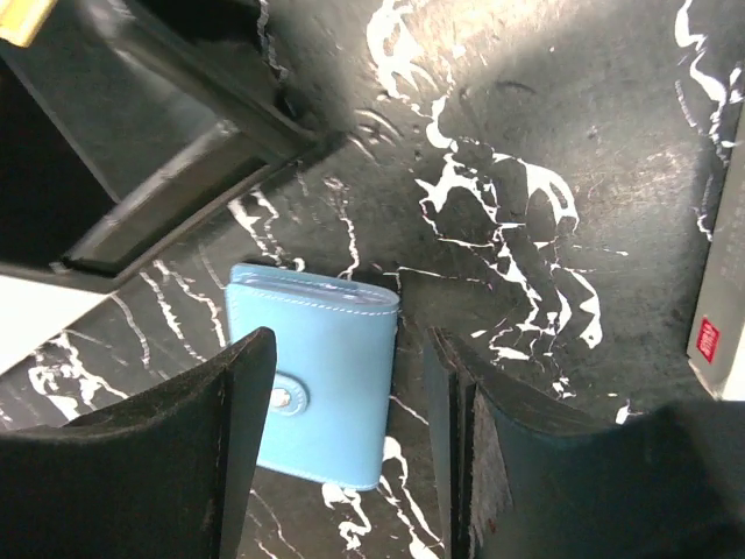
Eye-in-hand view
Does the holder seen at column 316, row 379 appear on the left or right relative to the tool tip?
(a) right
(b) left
(b)

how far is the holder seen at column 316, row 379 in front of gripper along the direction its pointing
14 mm.

